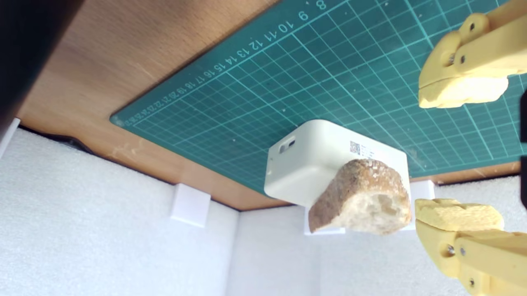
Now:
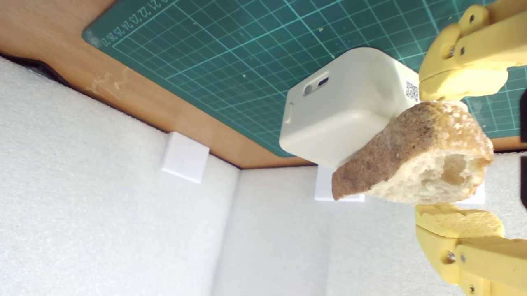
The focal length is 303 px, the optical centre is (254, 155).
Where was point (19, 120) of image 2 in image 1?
[54, 185]
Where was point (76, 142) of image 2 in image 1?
[100, 199]
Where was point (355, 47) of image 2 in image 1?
[310, 120]
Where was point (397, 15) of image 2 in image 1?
[332, 100]
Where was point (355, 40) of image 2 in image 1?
[309, 115]
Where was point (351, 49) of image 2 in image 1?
[308, 121]
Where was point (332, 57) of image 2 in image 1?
[296, 126]
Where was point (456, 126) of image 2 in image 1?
[374, 175]
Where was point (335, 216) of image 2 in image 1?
[323, 248]
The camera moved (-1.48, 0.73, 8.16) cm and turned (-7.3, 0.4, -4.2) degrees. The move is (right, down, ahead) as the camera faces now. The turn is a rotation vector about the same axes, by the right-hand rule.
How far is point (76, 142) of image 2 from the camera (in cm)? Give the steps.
In image 1: (100, 199)
Lens distortion: small
Without the rotation = (100, 199) rotated by (7.3, -0.4, 4.2) degrees = (97, 149)
Parallax in x = 97 - 76 = 21 px
Pixels from centre = 97 - 254 = -157 px
Depth = (focal length * move right - pixels from centre * move ahead) / parallax = (303 * (-1.48) - (-157) * 8.16) / 21 = (-448.44 - (-1281.12)) / 21 = 832.68 / 21 = 39.7 cm
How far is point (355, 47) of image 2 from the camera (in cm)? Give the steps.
In image 1: (310, 120)
Lens distortion: small
Without the rotation = (310, 120) rotated by (7.3, -0.4, 4.2) degrees = (313, 84)
Parallax in x = 313 - 355 = -42 px
Pixels from centre = 313 - 254 = 59 px
Depth = (focal length * move right - pixels from centre * move ahead) / parallax = (303 * (-1.48) - 59 * 8.16) / (-42) = (-448.44 - 481.44) / (-42) = -929.88 / (-42) = 22.1 cm
